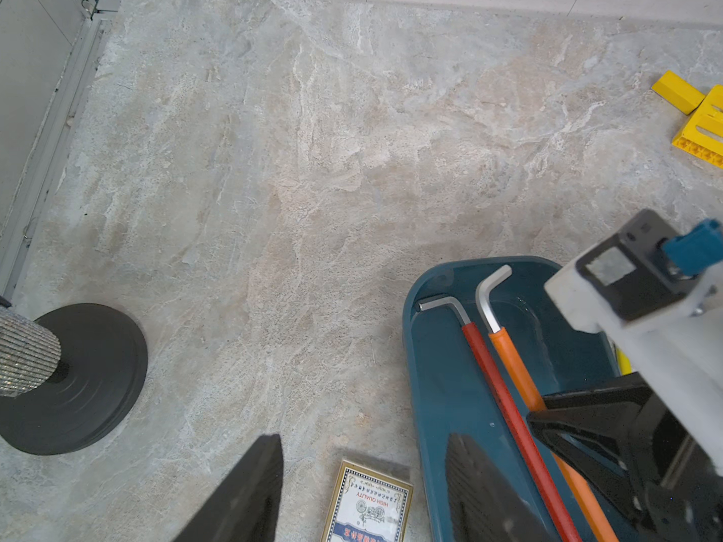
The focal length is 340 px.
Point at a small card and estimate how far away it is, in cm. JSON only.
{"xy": [372, 498], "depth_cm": 25.4}
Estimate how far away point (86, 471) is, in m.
0.259
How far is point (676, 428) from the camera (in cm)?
14.9
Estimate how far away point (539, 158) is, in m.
0.402
